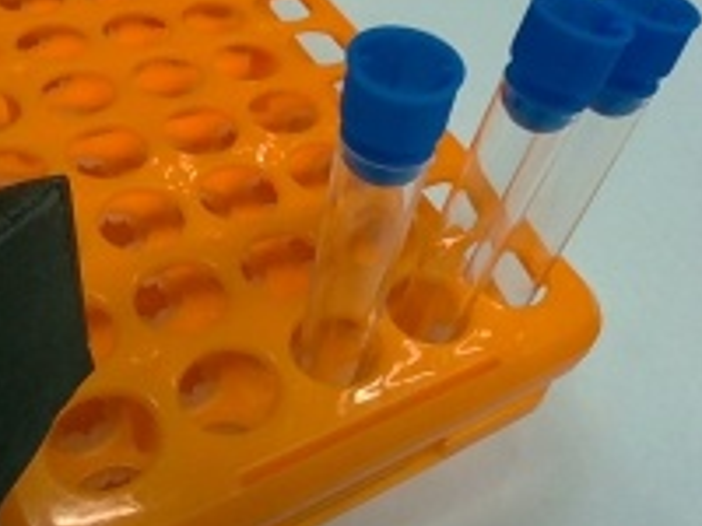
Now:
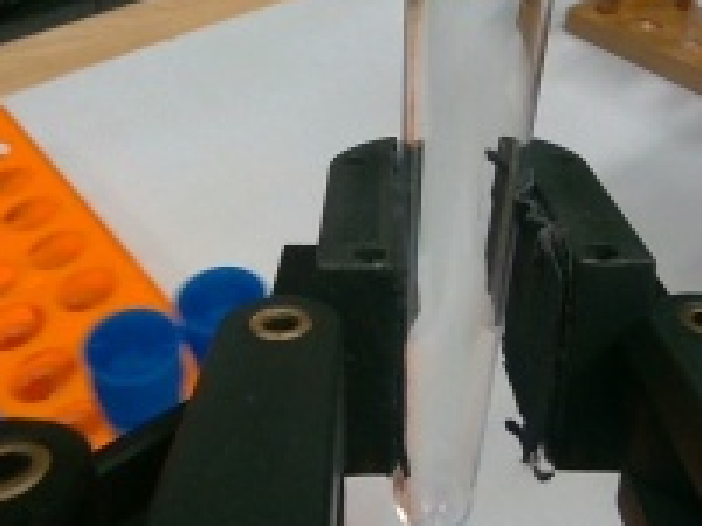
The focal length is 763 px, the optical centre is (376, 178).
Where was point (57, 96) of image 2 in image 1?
out of view
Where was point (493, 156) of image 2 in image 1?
moved
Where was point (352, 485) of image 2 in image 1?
hidden
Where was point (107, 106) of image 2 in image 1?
out of view
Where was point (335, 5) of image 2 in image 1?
out of view
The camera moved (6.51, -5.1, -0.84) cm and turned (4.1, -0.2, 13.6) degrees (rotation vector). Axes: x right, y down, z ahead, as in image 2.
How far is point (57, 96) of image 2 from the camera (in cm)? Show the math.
In image 1: out of view, so can't triangulate
Depth ≈ 39.9 cm
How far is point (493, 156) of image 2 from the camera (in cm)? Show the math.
In image 1: it moved, so can't triangulate
Depth ≈ 7.4 cm
